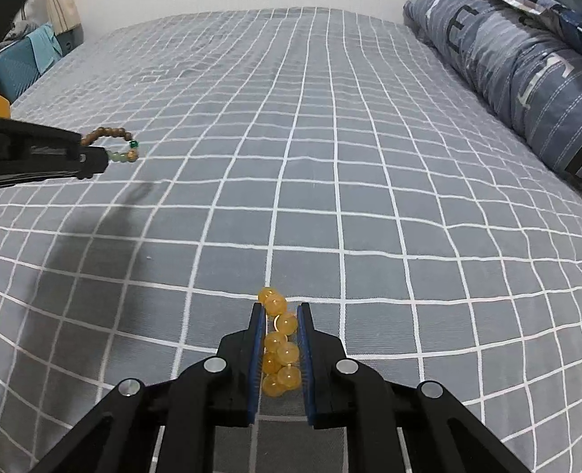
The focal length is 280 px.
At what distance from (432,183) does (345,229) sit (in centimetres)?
12.1

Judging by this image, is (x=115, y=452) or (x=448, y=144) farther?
(x=448, y=144)

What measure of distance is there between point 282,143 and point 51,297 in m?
0.263

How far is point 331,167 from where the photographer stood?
0.836ft

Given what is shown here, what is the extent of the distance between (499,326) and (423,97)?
44.3 cm

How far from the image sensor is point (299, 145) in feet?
0.914

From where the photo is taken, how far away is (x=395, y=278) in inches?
7.13

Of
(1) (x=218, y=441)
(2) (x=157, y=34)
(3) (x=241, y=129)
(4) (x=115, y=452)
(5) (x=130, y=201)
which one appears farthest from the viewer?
(2) (x=157, y=34)

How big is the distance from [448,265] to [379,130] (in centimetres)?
19.9

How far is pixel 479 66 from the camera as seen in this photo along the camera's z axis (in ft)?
1.416

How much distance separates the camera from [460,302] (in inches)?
6.70

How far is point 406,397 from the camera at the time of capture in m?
0.064

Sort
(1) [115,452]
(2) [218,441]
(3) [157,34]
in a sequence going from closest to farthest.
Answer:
1. (1) [115,452]
2. (2) [218,441]
3. (3) [157,34]

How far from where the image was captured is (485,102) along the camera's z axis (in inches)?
19.09

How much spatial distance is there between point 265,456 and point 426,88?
635 millimetres

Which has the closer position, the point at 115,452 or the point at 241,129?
the point at 115,452

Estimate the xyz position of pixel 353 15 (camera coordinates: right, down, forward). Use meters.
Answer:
(0.228, -0.795, 0.745)

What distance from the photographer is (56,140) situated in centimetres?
9.9

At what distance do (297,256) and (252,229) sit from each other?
0.131 feet

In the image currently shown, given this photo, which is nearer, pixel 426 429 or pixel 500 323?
pixel 426 429

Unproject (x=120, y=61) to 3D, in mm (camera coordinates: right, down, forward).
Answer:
(-506, -532, 592)

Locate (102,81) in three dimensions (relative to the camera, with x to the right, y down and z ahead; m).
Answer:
(-0.469, -0.396, 0.497)

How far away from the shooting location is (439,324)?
161 millimetres
